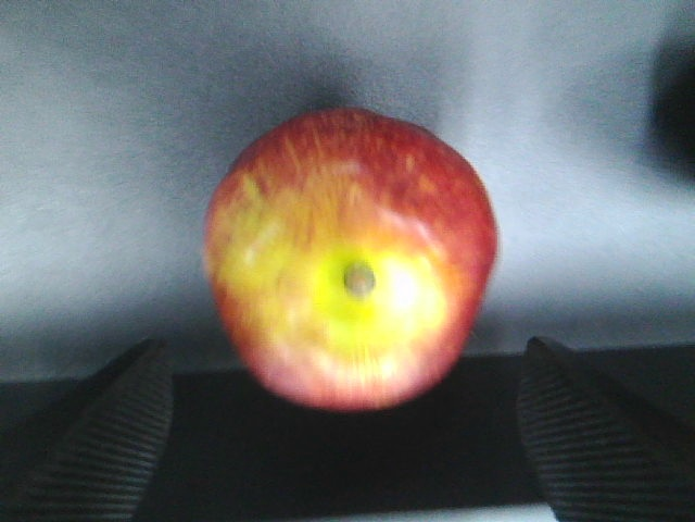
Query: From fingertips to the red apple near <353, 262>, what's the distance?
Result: Approximately 3.0 cm.
